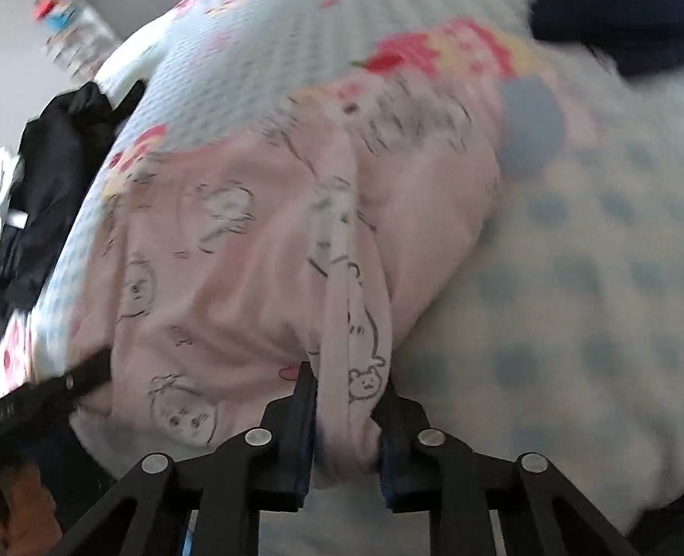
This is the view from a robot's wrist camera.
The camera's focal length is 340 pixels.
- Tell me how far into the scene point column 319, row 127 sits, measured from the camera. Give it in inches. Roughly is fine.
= 6
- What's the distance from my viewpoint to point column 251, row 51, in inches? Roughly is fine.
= 14
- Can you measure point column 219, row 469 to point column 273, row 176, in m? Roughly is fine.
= 0.13
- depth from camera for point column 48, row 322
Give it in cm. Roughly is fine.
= 28
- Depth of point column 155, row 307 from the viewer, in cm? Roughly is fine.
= 16
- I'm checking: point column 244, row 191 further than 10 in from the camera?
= nope
